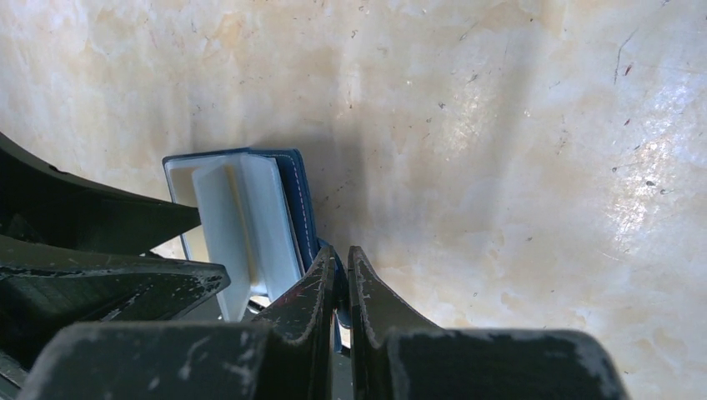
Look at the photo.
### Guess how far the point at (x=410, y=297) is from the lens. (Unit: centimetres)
20 centimetres

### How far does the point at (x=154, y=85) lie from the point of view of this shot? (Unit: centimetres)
25 centimetres

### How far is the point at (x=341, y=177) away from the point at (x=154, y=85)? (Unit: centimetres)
15 centimetres

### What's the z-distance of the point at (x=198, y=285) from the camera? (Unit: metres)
0.18 metres

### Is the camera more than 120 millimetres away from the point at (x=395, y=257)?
yes

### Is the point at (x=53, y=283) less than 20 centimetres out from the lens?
yes

